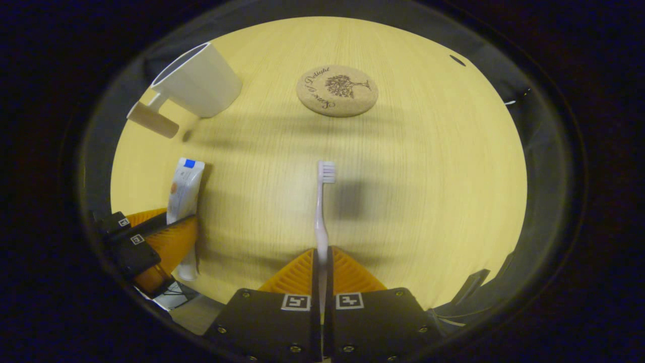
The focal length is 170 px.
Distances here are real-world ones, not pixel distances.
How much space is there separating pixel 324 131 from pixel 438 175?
0.138 meters

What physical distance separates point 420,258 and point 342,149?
0.162 meters

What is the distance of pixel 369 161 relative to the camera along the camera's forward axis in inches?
6.14

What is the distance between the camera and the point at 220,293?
167 mm

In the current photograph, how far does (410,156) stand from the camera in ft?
0.502

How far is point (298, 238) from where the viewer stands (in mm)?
159

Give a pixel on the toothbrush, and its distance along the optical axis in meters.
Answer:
(321, 206), 0.157 meters

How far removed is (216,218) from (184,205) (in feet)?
0.143

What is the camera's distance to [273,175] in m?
0.161

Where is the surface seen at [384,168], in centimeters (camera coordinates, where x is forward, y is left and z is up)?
(15.5, -6.7, 3.3)

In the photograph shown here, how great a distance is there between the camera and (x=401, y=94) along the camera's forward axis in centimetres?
15.3

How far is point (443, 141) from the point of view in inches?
5.86

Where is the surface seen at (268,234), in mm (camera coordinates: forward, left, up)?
(161, 50, -43)

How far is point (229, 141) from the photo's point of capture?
0.540 feet

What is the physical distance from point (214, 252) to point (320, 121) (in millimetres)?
214
